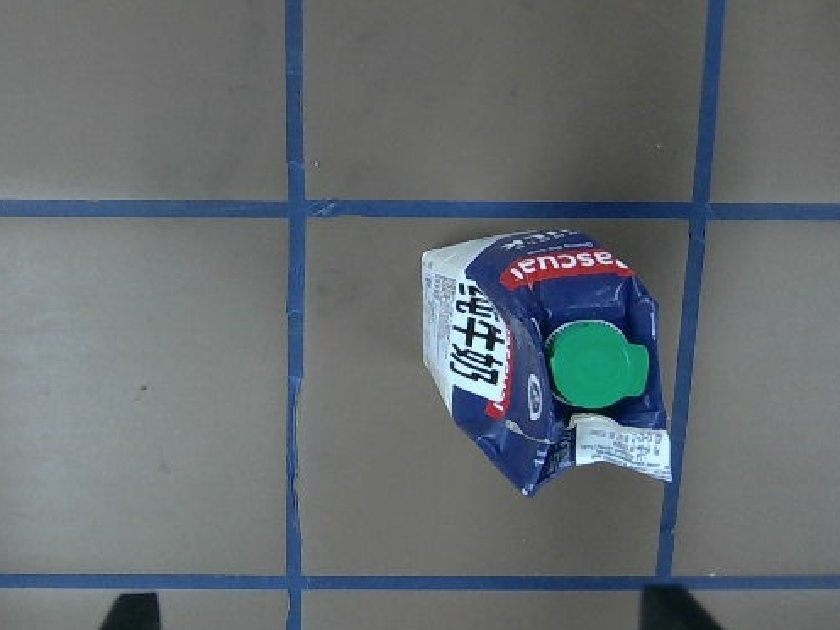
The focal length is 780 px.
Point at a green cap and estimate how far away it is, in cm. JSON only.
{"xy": [598, 368], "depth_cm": 28.5}
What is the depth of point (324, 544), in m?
0.502
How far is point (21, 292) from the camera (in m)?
0.469
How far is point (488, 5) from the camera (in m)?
0.440
